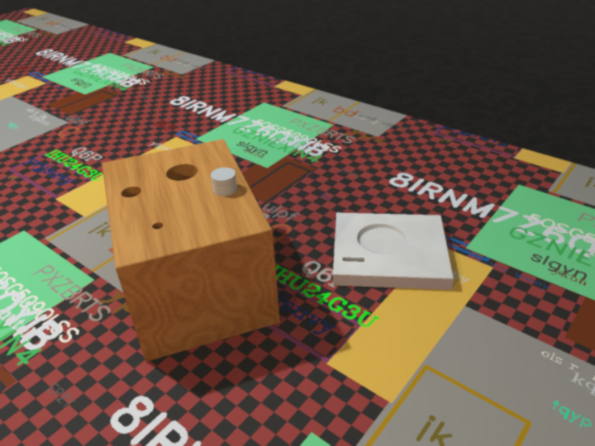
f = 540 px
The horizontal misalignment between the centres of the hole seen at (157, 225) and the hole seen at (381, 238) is 6.1 inches.
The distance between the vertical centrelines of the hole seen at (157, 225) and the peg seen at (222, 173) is 2.0 inches.
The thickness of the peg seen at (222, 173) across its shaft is 0.6 inches.
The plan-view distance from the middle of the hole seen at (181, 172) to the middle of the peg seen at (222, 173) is 1.5 inches.
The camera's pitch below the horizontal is 37°.
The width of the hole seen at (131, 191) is 0.5 inches.
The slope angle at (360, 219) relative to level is 0°.
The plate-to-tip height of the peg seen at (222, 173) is 0.4 inches.
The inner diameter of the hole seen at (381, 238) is 1.4 inches.
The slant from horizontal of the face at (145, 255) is 1°.
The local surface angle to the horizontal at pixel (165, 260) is 88°.
